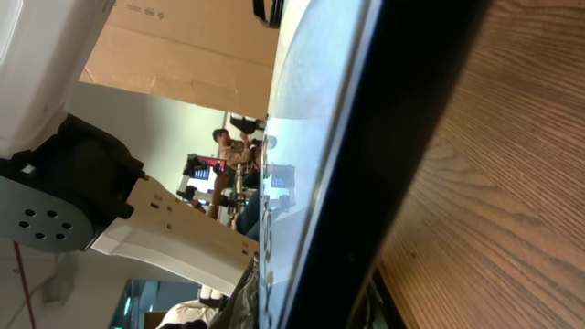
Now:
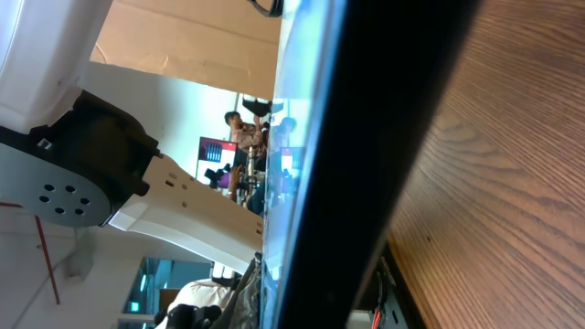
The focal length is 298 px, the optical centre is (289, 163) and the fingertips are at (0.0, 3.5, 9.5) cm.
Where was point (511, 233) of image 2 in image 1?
[490, 248]
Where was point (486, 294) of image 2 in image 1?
[469, 310]
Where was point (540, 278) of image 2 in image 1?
[519, 292]
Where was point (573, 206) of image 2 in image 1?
[545, 222]
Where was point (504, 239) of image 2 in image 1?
[484, 255]
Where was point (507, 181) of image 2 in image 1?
[484, 198]
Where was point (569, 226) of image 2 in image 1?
[542, 241]
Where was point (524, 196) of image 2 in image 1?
[500, 212]
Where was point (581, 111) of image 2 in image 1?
[547, 131]
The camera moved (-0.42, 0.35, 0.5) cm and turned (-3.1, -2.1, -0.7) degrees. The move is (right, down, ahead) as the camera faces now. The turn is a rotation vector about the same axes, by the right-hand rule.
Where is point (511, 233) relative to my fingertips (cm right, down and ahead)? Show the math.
Same point in image 1: (490, 248)
Lens distortion: small
Corrected for the turn = (490, 248) rotated by (3.1, 2.1, 0.7) degrees = (502, 235)
Parallax in x = 502 - 511 = -9 px, too small to triangulate
Estimated depth ~ 25.8 cm
Right of the camera ~ 19.5 cm
Down from the camera ~ 6.2 cm
From the fingertips = (right, down, depth) - fingertips = (19.5, 6.2, 25.8) - (0.0, 3.5, 9.5) = (19.5, 2.7, 16.3) cm
Between the fingers? no
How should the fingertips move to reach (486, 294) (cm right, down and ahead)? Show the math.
Same point in image 1: (469, 310)
Lens distortion: small
Corrected for the turn = (469, 310) rotated by (3.1, 2.1, 0.7) degrees = (478, 296)
Parallax in x = 478 - 486 = -8 px, too small to triangulate
Estimated depth ~ 26.9 cm
Right of the camera ~ 18.0 cm
Down from the camera ~ 12.1 cm
From the fingertips = (right, down, depth) - fingertips = (18.0, 12.1, 26.9) - (0.0, 3.5, 9.5) = (18.0, 8.6, 17.4) cm
Between the fingers? no
